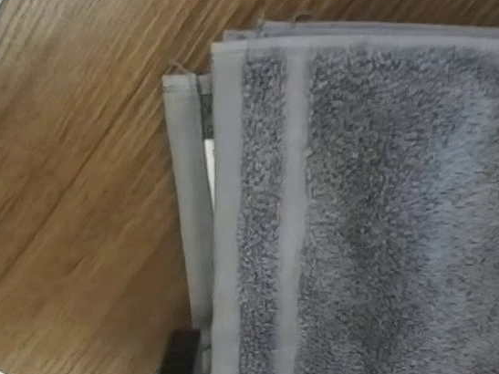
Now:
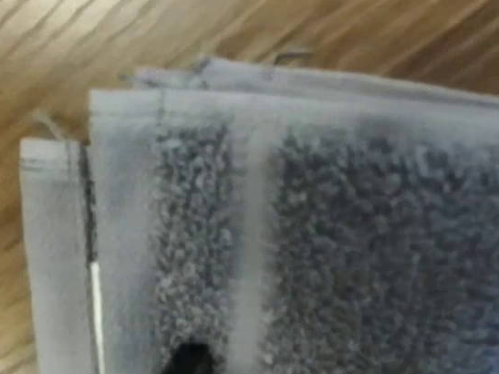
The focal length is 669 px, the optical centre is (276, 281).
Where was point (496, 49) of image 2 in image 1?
out of view
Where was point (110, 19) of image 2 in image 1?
out of view
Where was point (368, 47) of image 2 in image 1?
out of view
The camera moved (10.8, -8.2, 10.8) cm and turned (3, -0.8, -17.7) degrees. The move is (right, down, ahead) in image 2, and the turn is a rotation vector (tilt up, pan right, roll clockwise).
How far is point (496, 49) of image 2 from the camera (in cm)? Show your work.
Match in image 1: out of view, so can't triangulate
Estimated depth ≈ 14.3 cm
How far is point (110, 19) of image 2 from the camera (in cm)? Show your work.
Match in image 1: out of view, so can't triangulate
Estimated depth ≈ 15.0 cm
